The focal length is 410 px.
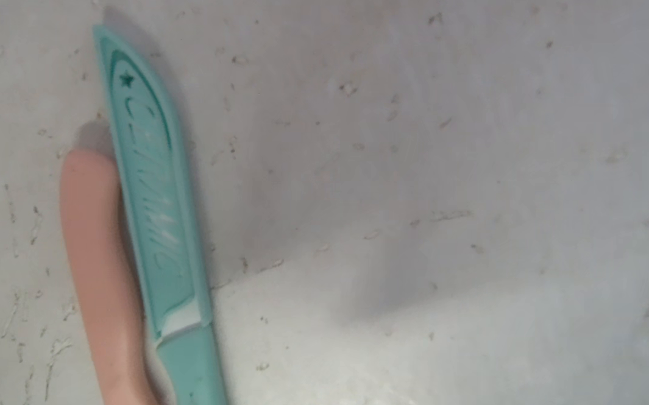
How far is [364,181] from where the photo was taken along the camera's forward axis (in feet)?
0.385

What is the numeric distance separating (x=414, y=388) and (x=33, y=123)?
0.138m

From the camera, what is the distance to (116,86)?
10.9 cm

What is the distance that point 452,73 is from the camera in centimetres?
11.3

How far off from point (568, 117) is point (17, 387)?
0.188 metres

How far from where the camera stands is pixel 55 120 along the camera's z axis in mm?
114

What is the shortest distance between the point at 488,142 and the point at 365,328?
58mm

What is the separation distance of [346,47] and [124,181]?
7.1 cm

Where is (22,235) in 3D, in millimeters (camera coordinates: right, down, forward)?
(-99, 10, 120)

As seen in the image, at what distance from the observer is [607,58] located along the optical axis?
0.371 feet

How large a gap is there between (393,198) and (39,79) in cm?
10.9

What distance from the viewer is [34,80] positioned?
0.370 feet

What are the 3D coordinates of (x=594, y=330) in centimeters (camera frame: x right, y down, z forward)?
(7.1, 3.3, 12.3)

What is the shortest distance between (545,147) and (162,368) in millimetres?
126

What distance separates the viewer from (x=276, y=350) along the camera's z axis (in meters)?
0.125

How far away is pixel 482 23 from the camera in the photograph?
112 millimetres

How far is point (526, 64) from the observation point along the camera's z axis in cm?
11.3

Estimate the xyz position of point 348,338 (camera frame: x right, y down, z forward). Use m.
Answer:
(0.006, 0.038, 0.124)
